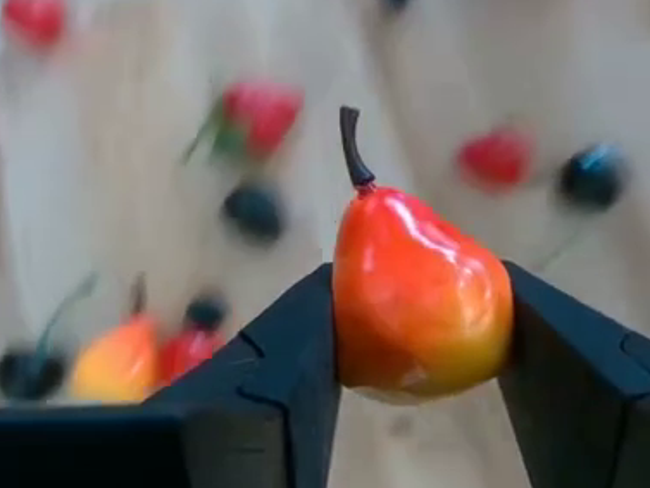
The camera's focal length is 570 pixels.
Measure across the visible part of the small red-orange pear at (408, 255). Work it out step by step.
Physical size: about 2.7 cm
Opposite edges: (335, 255), (493, 255)
Size in the image = 493 - 335 = 158 px
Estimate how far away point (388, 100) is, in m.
0.24
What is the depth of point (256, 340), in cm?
7.4
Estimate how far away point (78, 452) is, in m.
0.04
